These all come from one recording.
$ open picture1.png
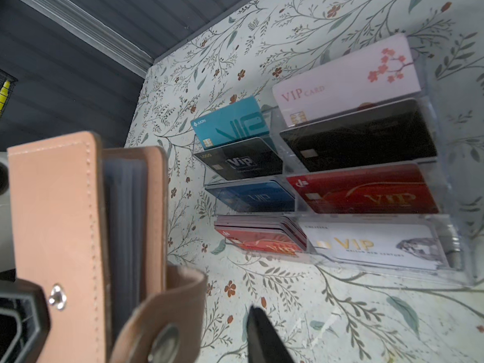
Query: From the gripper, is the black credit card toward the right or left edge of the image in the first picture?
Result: right
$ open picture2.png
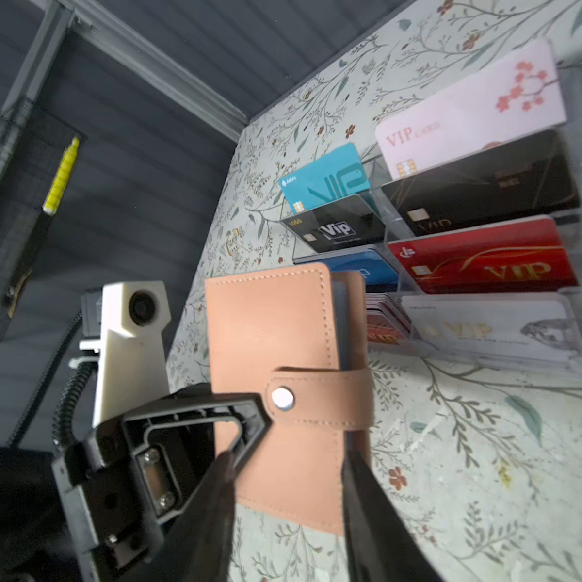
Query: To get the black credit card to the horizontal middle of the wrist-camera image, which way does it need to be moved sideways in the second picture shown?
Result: left
